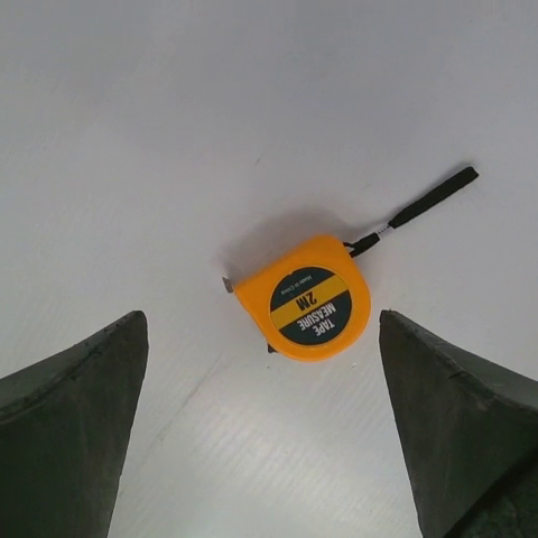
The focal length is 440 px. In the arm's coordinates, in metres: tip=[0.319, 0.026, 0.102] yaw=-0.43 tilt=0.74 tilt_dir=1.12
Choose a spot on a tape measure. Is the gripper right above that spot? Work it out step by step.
Tape measure: pixel (306, 302)
Where the gripper would land: (262, 289)
Gap right in the picture ≈ 0.022 m
Gap up in the picture ≈ -0.007 m
Picture right, in the arm's axes = (cos(yaw), sin(yaw)) = (cos(-0.43), sin(-0.43)) = (0.909, -0.417)
Picture up, in the arm's axes = (-sin(yaw), cos(yaw)) = (0.417, 0.909)
Move = gap right × picture right + gap up × picture up = 0.022 × (0.909, -0.417) + (-0.007) × (0.417, 0.909) = (0.017, -0.016) m
Goal = tip + move = (0.319, 0.026) + (0.017, -0.016) = (0.336, 0.010) m
Distance to move = √(0.017² + (-0.016)²) = 0.023 m
Lined up (within 0.02 m)? 0.023 ≥ 0.02, so no
